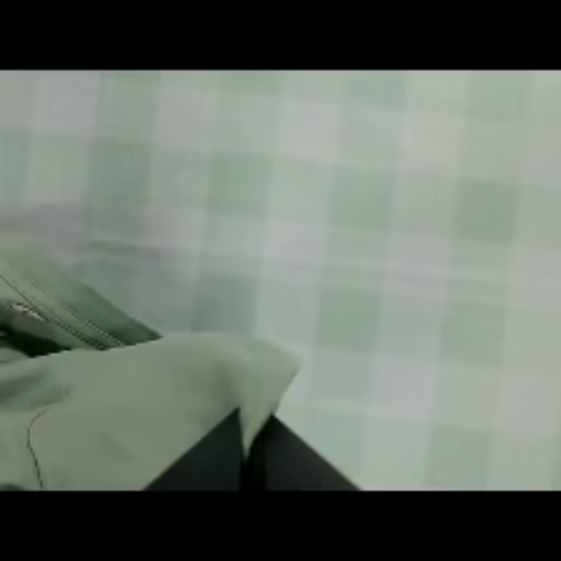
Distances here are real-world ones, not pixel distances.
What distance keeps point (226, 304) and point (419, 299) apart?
0.12m

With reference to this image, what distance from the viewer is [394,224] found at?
1.208 ft

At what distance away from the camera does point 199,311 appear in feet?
1.21

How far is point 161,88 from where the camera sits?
1.225ft

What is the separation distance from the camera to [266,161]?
371 mm

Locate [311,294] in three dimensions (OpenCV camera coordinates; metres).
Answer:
(0.044, -0.011, 0.368)

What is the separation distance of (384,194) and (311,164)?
0.05 metres

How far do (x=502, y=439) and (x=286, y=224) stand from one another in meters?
0.19

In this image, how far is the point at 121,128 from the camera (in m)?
0.37

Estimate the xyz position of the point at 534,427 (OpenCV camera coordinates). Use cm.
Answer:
(18.4, 7.3, 36.4)

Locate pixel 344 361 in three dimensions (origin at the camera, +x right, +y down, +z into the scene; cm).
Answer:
(6.5, 3.2, 36.7)

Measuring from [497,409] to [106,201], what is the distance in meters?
0.28

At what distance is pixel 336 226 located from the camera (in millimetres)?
369

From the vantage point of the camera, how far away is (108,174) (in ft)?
1.22

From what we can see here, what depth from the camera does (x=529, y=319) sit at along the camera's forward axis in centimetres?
36.5

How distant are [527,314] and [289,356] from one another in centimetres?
15.3

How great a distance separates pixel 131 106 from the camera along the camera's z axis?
373 mm

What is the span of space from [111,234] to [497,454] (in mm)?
283
